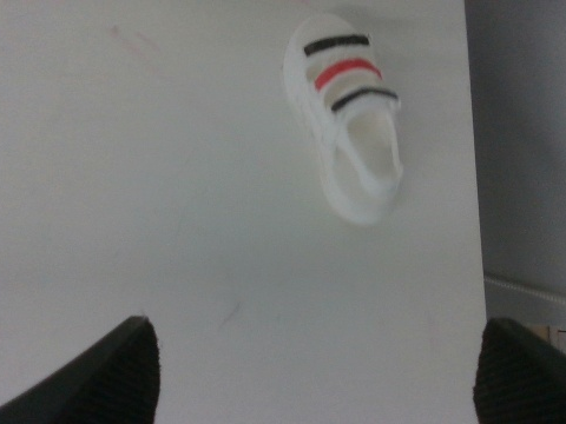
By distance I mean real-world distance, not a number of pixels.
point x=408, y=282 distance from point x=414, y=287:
0.005 meters
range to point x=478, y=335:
0.326 meters
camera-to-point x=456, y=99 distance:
0.356 meters
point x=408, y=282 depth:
0.327 meters
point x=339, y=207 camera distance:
0.313 meters
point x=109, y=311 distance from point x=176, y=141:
0.107 meters
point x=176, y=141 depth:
0.324 meters
